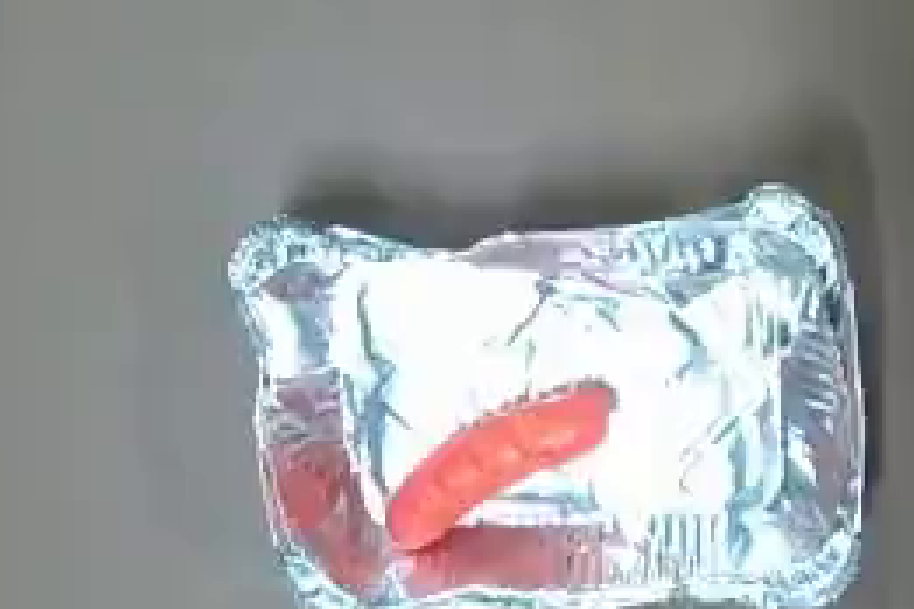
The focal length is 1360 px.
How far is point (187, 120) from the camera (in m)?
0.523
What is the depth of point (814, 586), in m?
0.527
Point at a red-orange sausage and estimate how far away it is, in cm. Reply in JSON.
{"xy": [502, 467], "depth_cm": 53.2}
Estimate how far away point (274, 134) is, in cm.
52.3
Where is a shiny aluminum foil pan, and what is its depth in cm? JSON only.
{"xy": [775, 306], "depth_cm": 51.4}
